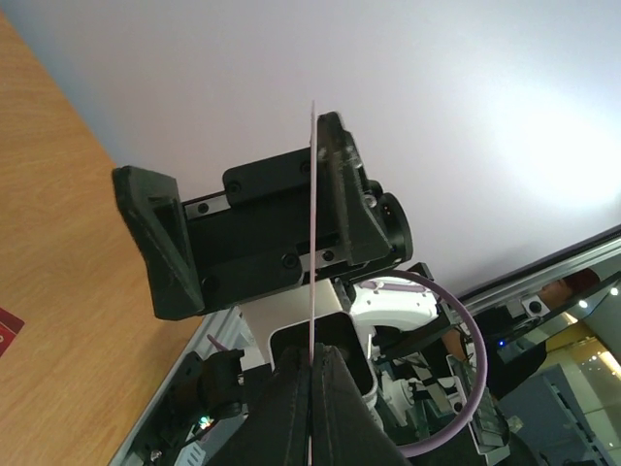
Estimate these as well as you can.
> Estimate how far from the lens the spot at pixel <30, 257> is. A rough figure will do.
50 centimetres
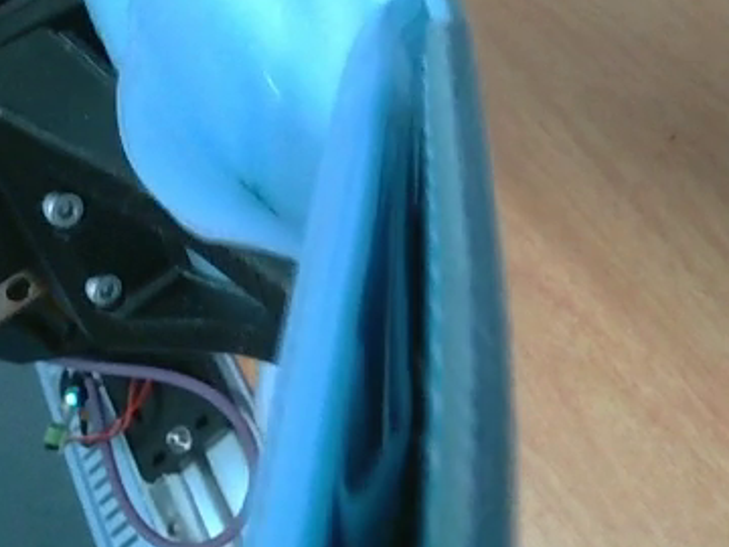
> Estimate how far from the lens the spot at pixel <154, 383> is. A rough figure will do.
45 centimetres
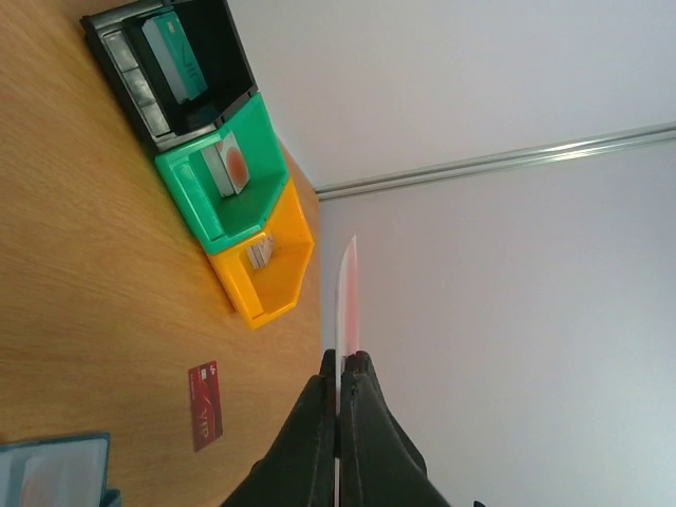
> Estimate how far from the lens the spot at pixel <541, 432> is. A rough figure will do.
70 centimetres
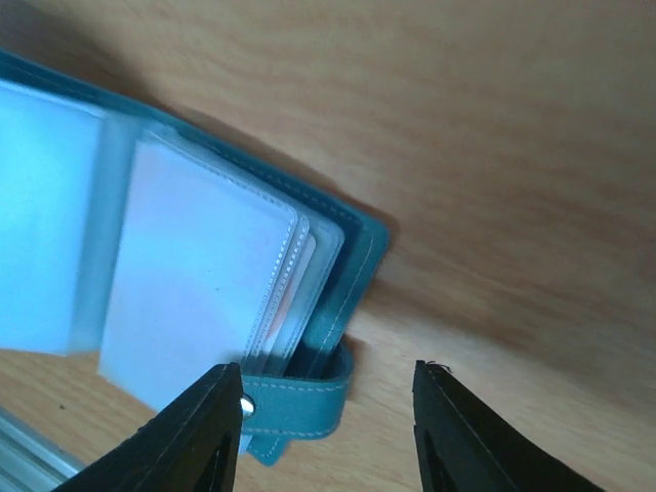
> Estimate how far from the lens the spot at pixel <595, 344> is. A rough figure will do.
10 centimetres
